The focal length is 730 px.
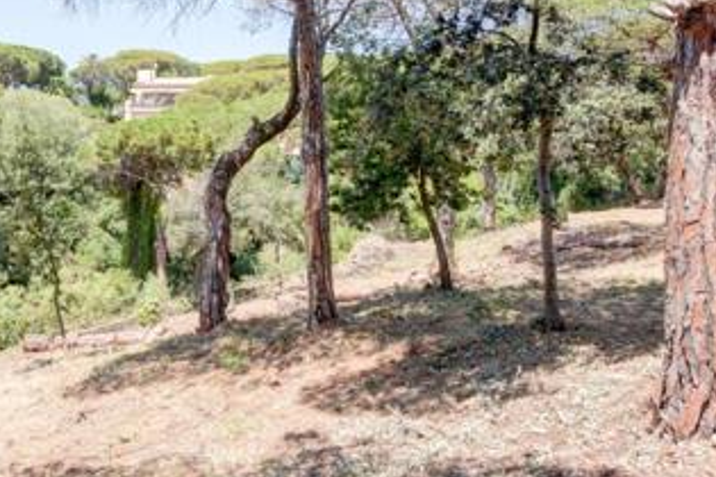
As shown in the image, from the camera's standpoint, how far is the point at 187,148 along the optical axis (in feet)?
59.7

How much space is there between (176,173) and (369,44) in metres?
12.6

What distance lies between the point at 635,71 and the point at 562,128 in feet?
2.11

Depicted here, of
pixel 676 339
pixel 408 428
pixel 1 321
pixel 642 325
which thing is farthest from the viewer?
pixel 1 321

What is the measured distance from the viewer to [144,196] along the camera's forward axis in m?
18.9

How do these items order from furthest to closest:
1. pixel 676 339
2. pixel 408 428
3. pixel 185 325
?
pixel 185 325
pixel 408 428
pixel 676 339

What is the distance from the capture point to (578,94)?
220 inches

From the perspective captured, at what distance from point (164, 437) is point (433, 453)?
2.17m

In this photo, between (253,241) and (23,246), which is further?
(253,241)

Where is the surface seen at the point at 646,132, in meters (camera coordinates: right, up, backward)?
(2.04, 0.78, -5.56)

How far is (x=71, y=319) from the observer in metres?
14.1

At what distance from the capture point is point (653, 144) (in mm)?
5674

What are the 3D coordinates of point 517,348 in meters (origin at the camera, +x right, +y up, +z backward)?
(1.27, -0.90, -6.39)

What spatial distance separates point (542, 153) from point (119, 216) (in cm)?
1589

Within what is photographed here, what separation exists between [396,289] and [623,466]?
22.4 ft

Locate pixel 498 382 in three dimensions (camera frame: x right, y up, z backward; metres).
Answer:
(0.97, -1.02, -5.53)

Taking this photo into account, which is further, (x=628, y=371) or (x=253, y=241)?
(x=253, y=241)

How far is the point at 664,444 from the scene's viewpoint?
3940mm

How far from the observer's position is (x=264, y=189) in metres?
17.4

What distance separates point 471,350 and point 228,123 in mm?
16784

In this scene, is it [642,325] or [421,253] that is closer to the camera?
[642,325]

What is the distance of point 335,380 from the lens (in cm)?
622

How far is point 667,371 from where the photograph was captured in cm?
403
